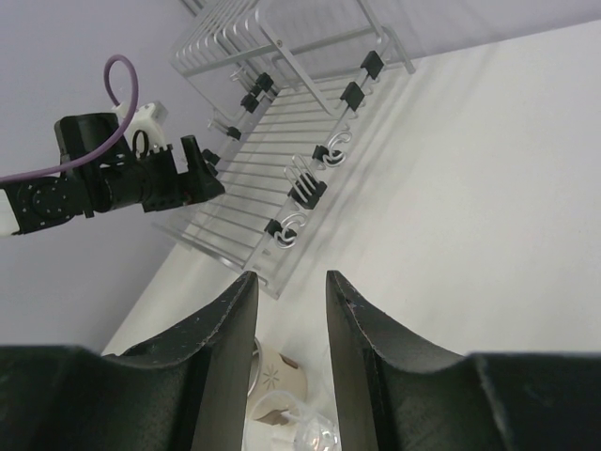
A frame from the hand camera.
sensor-to-rack at (283, 122) distance: 0.752 meters
d(the spot at (138, 148), the rack at (283, 122)): 0.321 meters
the spot at (583, 131) depth (from camera): 0.356 meters
camera range to the cream cup at (272, 381): 0.345 meters
sensor-to-spot at (581, 108) distance: 0.371 meters
larger camera distance the spot at (150, 233) or the spot at (25, 232): the spot at (150, 233)
